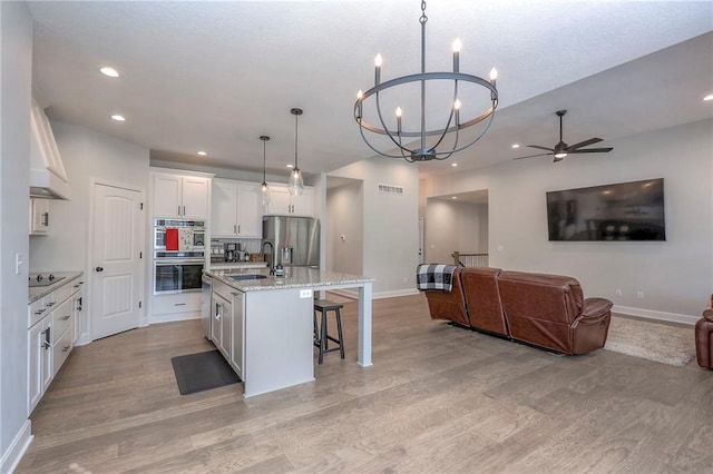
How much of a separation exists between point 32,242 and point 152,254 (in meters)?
1.38

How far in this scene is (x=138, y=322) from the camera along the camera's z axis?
4.86 meters

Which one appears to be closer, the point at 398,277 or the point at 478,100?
the point at 478,100

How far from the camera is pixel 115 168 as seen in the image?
4539 mm

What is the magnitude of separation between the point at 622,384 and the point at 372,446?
2.42m

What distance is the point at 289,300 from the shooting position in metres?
2.96

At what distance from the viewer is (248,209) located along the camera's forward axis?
611 centimetres

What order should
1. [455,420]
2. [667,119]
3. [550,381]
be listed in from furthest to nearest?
[667,119], [550,381], [455,420]

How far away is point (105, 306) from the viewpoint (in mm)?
4371

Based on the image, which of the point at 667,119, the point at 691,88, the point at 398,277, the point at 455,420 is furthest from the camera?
the point at 398,277

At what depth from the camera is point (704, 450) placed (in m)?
2.06

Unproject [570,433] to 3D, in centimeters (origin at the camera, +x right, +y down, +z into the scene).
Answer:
(142, 130, 223)

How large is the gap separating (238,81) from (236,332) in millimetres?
2174

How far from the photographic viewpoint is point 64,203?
4.06 m

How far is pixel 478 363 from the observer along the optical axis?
11.5 ft

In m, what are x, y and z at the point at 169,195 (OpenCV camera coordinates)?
(-2.89, -0.65, 5.21)

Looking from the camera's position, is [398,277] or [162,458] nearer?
[162,458]

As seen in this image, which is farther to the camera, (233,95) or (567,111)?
(567,111)

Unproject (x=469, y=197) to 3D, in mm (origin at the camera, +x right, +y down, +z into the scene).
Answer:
(3227, -1129, 9617)

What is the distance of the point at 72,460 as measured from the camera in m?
1.95

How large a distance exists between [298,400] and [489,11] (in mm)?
3010

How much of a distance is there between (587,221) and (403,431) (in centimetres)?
576

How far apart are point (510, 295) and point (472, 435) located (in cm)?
215
